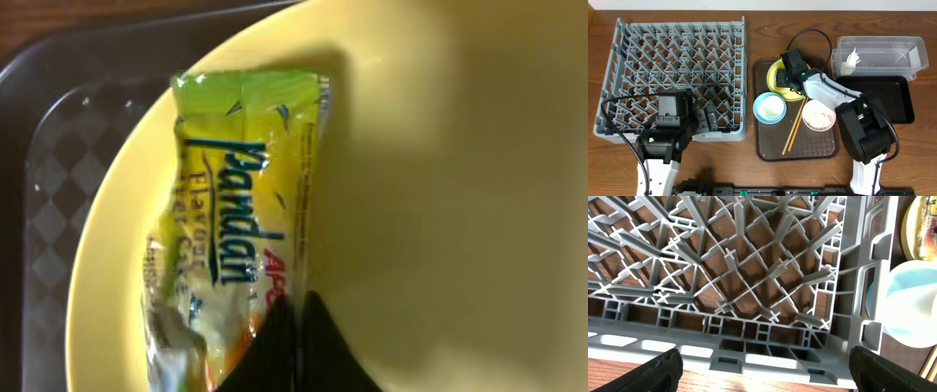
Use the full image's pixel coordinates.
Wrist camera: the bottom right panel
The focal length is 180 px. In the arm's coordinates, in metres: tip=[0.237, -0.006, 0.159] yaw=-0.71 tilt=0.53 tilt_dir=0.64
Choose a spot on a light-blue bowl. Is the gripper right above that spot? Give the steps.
Light-blue bowl: at (909, 299)
Where the gripper would land: (749, 324)
Gap right in the image ~ 0.201 m
Gap up in the image ~ 0.036 m
Image right, in the arm's axes = (cos(yaw), sin(yaw)) = (cos(-0.71), sin(-0.71)) = (0.758, -0.652)
Image up, in the arm's axes = (-sin(yaw), cos(yaw)) = (0.652, 0.758)
Move = gap right * image right + gap up * image up = 0.201 * (0.758, -0.652) + 0.036 * (0.652, 0.758) = (0.176, -0.104) m
Target = tip + move = (0.237, -0.006) + (0.176, -0.104) = (0.413, -0.110) m
Length of the move = sqrt(0.176**2 + (-0.104)**2) = 0.204 m
Lined up (within 0.02 m)? 0.204 >= 0.02, so no
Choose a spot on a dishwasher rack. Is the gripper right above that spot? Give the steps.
Dishwasher rack: at (751, 278)
Where the gripper would land: (749, 324)
Gap right in the image ~ 0.002 m
Gap up in the image ~ 0.068 m
Image right, in the arm's axes = (cos(yaw), sin(yaw)) = (cos(-0.71), sin(-0.71)) = (0.758, -0.652)
Image up, in the arm's axes = (-sin(yaw), cos(yaw)) = (0.652, 0.758)
Move = gap right * image right + gap up * image up = 0.002 * (0.758, -0.652) + 0.068 * (0.652, 0.758) = (0.046, 0.050) m
Target = tip + move = (0.237, -0.006) + (0.046, 0.050) = (0.283, 0.044) m
Length of the move = sqrt(0.046**2 + 0.050**2) = 0.068 m
Lined up (within 0.02 m)? 0.068 >= 0.02, so no
